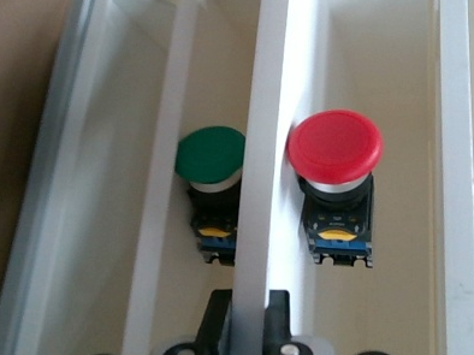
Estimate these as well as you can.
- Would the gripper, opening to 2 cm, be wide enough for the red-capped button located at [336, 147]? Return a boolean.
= False
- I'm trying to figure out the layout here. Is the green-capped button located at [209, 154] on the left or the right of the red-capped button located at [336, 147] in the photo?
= left
